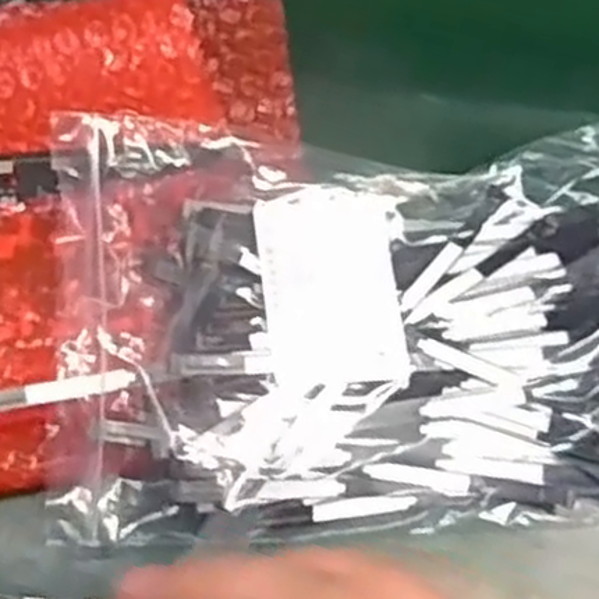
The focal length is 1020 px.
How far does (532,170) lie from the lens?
41.3 cm

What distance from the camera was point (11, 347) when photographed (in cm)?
35.9

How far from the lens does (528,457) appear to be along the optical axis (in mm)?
376

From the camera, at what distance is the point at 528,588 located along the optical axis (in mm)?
372

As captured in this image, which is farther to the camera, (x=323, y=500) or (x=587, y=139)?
(x=587, y=139)

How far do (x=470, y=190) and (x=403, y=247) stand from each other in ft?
0.12

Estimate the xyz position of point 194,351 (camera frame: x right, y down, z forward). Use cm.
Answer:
(-3.7, 1.8, 35.5)

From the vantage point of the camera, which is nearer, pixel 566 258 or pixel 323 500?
pixel 323 500

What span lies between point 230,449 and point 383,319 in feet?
0.26

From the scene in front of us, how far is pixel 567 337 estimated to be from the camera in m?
0.39

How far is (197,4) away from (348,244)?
0.12 meters

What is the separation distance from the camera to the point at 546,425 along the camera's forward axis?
14.83 inches

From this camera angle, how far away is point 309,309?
0.38m

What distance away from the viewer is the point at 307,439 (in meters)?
0.36

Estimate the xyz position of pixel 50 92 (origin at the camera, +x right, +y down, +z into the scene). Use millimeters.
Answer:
(-97, -81, 392)

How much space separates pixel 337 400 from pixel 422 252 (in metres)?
0.07

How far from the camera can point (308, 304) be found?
0.38 meters

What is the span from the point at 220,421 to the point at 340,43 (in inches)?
40.41

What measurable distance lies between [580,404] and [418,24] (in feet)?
2.97

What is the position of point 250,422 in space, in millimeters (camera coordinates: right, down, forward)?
(-17, 43, 356)
